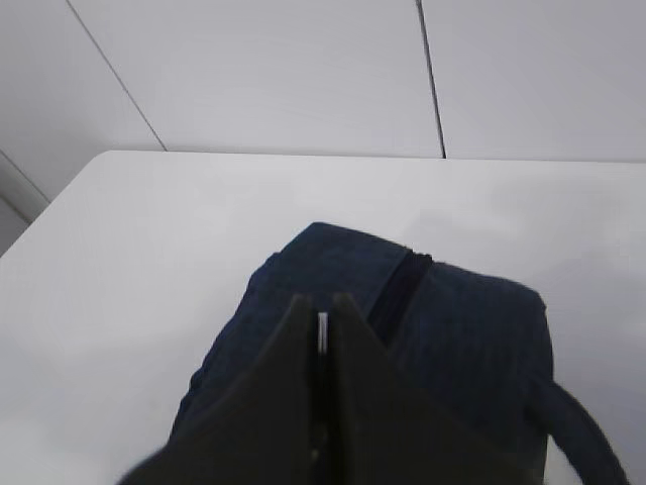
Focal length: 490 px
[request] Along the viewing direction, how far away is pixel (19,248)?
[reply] Around 66.8 cm
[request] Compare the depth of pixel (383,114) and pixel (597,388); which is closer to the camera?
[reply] Pixel (597,388)
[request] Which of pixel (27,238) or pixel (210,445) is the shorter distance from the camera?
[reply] Pixel (210,445)
